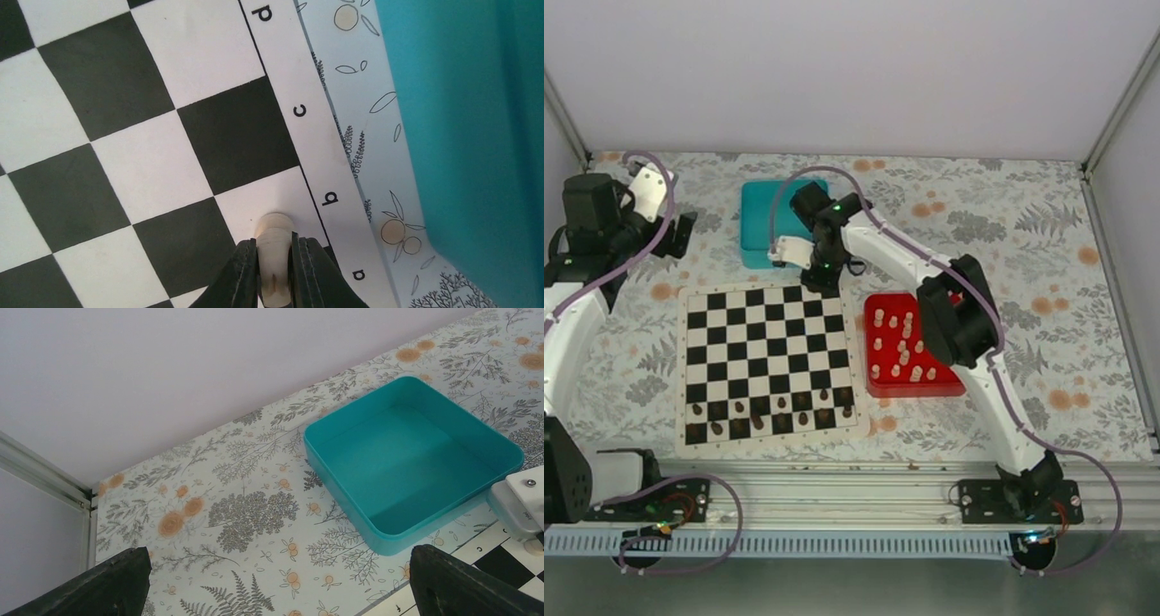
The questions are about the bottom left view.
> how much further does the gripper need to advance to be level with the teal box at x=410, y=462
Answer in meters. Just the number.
0.27
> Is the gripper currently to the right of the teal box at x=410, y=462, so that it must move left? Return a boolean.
False
